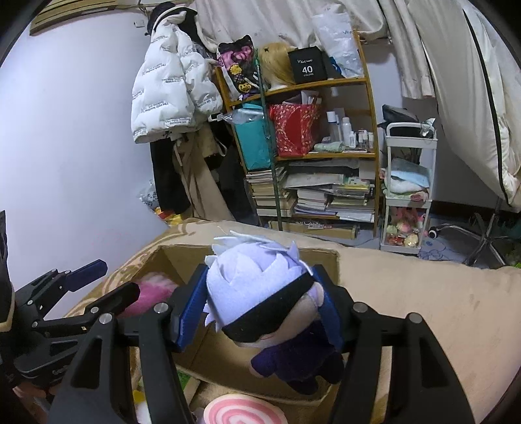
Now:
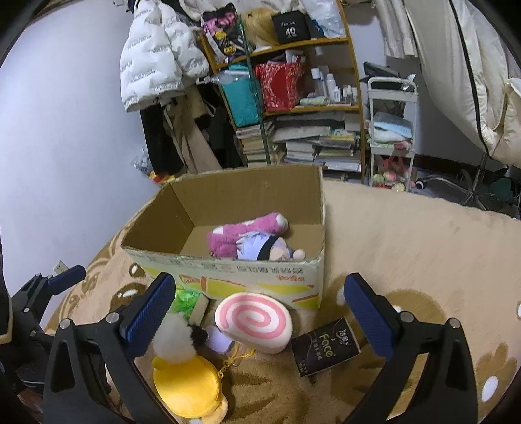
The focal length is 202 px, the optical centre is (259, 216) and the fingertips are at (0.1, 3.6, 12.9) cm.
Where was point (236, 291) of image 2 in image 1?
[229, 389]
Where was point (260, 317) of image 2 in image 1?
[254, 422]
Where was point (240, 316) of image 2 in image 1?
[231, 419]
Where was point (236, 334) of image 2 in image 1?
out of view
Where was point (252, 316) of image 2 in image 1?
[244, 420]
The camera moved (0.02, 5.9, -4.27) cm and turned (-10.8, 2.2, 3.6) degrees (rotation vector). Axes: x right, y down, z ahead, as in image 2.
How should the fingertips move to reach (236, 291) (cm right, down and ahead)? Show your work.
Same point in image 1: (229, 389)
Lens distortion: too large to triangulate
Estimated depth ~ 21.5 cm
Right of the camera ~ -2.6 cm
Down from the camera ~ 8.5 cm
Offset = (right, down, depth) - fingertips = (-2.6, 8.5, 21.5) - (0.1, 3.6, 12.9) = (-2.7, 4.9, 8.6) cm
Would closing now pinch that exact spot? no
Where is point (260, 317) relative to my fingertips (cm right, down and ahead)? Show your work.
Same point in image 1: (254, 422)
Lens distortion: too large to triangulate
Estimated depth ~ 18.0 cm
Right of the camera ~ 0.1 cm
Down from the camera ~ 9.9 cm
Offset = (right, down, depth) - fingertips = (0.1, 9.9, 18.0) - (0.1, 3.6, 12.9) = (0.0, 6.3, 5.1) cm
Would closing now pinch that exact spot? no
